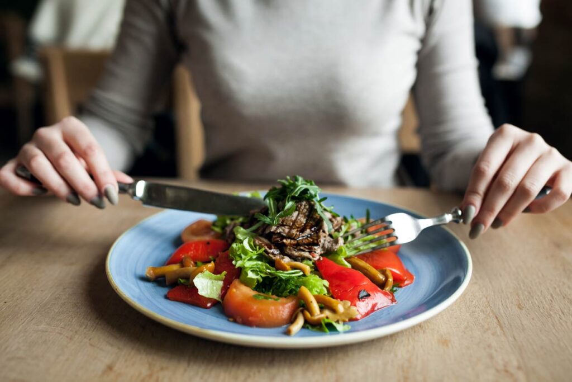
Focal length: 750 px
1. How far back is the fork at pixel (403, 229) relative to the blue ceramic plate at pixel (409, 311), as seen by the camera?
81 mm
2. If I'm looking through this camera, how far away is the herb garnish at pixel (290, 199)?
587 mm
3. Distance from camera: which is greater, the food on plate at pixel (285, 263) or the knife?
the knife
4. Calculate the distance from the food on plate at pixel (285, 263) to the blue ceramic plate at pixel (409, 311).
97 mm
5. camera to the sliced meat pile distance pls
572 mm
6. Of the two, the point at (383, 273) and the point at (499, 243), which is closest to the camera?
the point at (383, 273)
